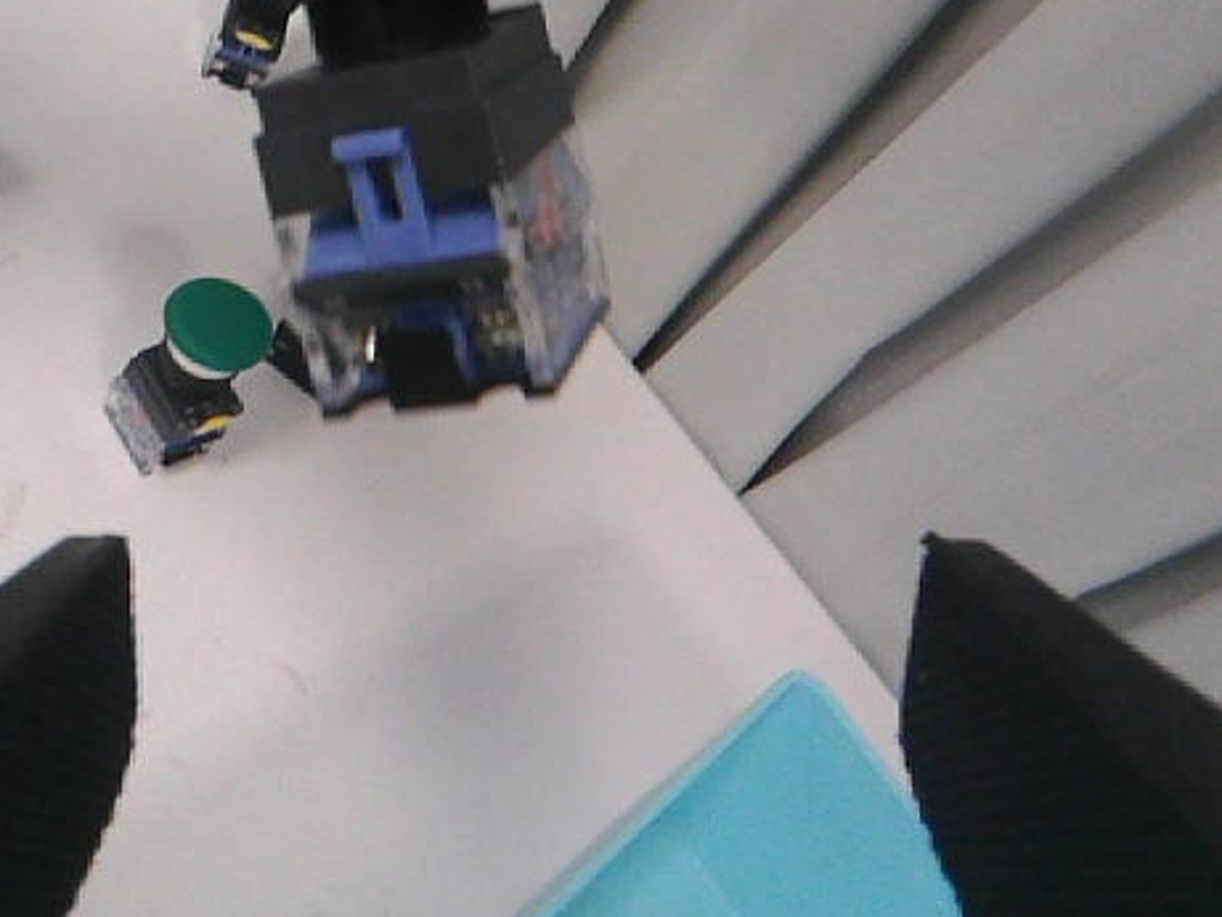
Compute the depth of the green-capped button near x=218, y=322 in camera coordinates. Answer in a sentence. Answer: Seen from the camera, the green-capped button near x=218, y=322 lies at a depth of 18.0 in.
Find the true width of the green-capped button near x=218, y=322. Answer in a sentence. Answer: Width-wise, the green-capped button near x=218, y=322 comes in at 1.5 in.
